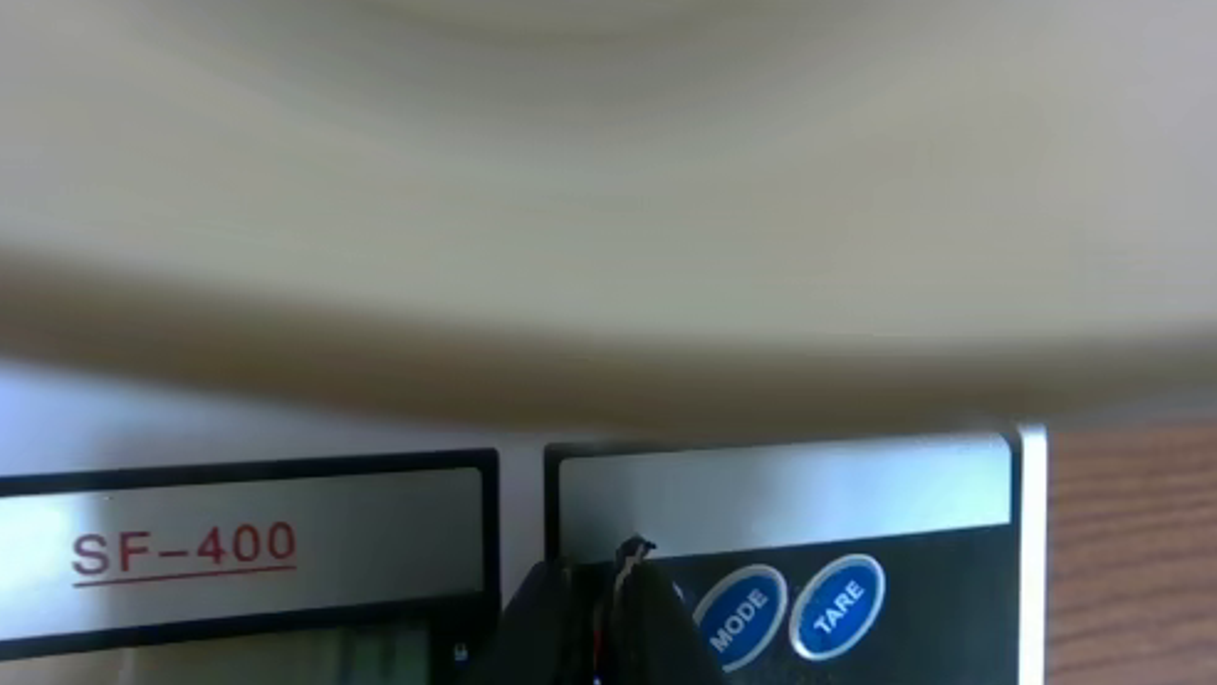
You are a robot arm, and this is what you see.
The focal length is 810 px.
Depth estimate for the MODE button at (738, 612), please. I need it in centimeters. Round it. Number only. 10
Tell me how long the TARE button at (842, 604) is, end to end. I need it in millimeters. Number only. 16
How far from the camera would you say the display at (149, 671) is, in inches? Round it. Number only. 3
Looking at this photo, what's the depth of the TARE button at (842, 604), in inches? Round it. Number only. 4
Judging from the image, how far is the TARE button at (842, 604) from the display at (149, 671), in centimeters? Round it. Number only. 8
